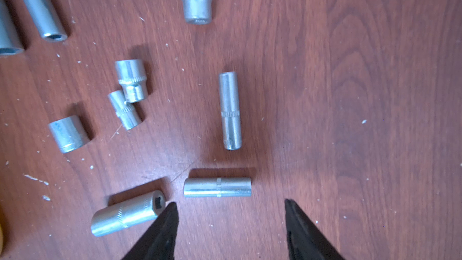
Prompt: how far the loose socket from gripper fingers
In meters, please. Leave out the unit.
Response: 0.024

